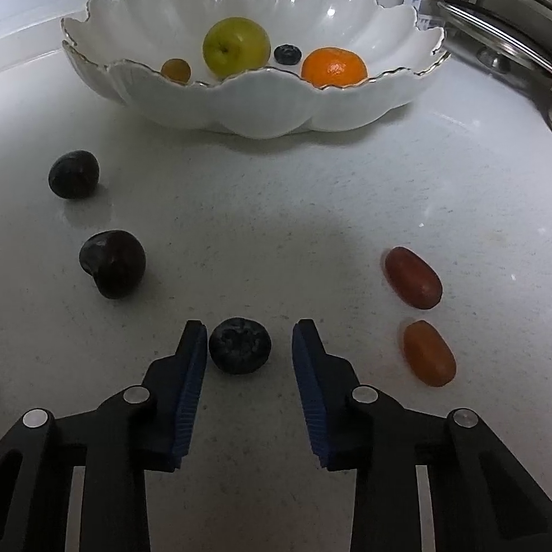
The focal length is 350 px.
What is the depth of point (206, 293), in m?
0.146
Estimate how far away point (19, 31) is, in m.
0.282
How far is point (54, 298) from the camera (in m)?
0.140
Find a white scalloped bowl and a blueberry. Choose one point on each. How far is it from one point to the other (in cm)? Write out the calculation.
White scalloped bowl: pixel (118, 50), depth ≈ 23.7 cm
Blueberry: pixel (239, 342), depth ≈ 11.9 cm
Gap in the image plane ≈ 21.5 cm
Depth gap = 23.7 - 11.9 = 11.8 cm
Straight-line distance = √(gap in the image plane² + depth gap²) = √(21.5² + 11.8²) = 24.5 cm
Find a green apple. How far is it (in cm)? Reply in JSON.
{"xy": [236, 45], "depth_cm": 20.7}
